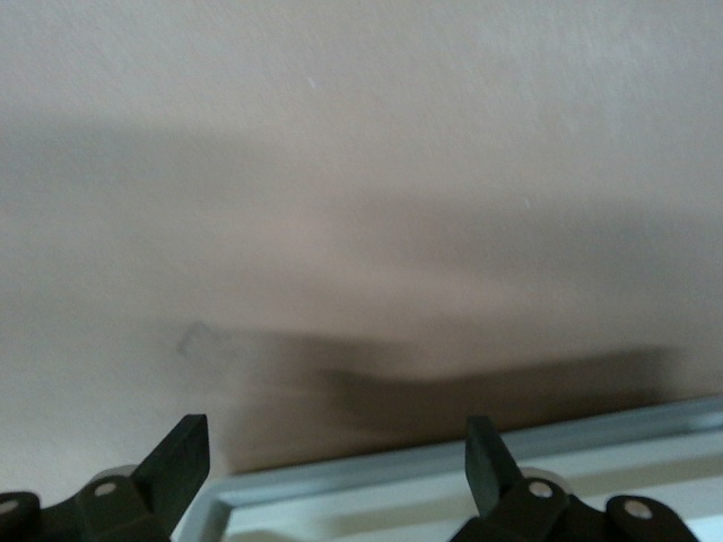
What's the as-the-crow-flies distance from pixel column 3, row 366 to the white tray-like drawer @ column 452, row 480? (in cm) A rough figure will do. Answer: 21 cm
I want to know how far pixel column 638, row 96 is from the camera. (in cm) A rough figure will do. Answer: 17 cm
Quick sanity check: pixel column 17, row 286 more than 10 cm out from the camera? Write 1 for yes and 0 for no. Answer: 1
